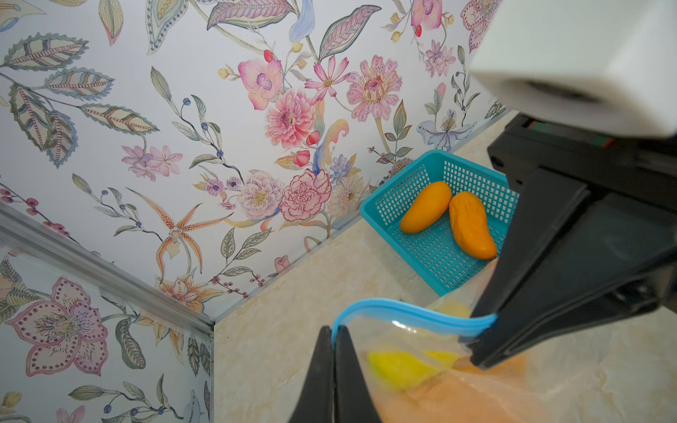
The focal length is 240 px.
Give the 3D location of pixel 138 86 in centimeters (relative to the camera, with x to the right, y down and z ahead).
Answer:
(-33.5, -19.1, 40.3)

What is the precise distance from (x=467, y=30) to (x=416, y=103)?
0.201m

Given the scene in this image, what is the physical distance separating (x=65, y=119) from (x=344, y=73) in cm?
50.5

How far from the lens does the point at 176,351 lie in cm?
58.7

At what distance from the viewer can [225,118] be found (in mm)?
478

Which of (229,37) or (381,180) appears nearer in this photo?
(229,37)

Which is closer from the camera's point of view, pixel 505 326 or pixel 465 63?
pixel 505 326

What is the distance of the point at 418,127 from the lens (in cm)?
68.2

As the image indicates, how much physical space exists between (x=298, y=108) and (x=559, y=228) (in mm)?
513

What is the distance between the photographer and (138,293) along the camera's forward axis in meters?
0.548

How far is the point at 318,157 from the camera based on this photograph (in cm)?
59.6

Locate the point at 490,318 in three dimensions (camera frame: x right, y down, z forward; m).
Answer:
(0.061, 0.042, 0.094)

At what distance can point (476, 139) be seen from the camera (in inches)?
28.87

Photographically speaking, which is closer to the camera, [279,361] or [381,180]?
[279,361]

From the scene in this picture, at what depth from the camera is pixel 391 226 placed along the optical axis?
24.76 inches

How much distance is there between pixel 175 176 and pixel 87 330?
0.314m

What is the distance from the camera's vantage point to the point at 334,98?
0.548 meters
